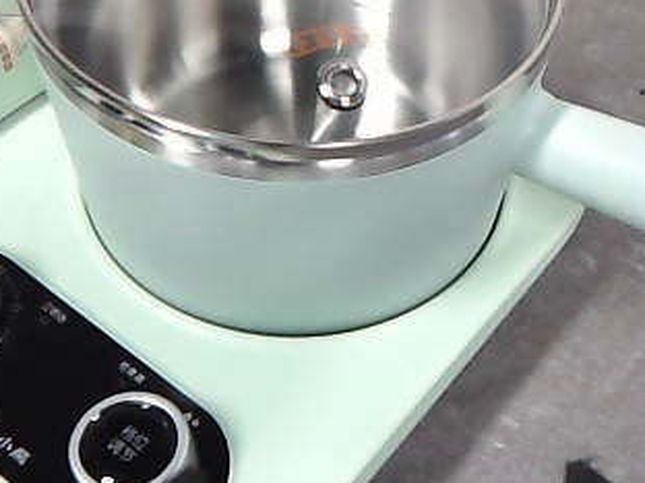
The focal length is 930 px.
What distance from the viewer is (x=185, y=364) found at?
29.6 cm

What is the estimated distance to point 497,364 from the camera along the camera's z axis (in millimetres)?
361

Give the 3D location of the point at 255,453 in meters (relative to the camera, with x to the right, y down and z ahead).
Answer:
(-0.020, 0.063, 0.278)

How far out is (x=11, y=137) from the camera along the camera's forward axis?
1.137 ft

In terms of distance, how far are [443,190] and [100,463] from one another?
12.0 centimetres

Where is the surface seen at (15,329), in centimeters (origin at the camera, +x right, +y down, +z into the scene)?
(-9.6, 2.8, 30.0)

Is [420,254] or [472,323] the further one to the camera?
[472,323]

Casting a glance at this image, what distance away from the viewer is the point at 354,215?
0.831 ft

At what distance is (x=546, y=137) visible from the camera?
0.905 ft

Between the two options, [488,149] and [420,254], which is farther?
[420,254]

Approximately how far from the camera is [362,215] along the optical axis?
254 millimetres

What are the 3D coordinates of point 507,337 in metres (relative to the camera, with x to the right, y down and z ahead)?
(0.074, 0.039, 0.368)

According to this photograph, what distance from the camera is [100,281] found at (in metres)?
0.314

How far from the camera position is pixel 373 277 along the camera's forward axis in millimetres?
283

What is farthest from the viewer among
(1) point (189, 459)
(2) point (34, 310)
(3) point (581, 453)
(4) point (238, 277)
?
(3) point (581, 453)

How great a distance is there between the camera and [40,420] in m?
0.282

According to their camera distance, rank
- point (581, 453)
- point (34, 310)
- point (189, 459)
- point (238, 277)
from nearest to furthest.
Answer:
point (189, 459) → point (238, 277) → point (34, 310) → point (581, 453)

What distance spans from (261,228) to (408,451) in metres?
0.125

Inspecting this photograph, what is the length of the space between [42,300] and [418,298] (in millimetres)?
122

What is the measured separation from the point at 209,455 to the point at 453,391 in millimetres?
114

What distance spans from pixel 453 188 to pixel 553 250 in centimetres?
8.8
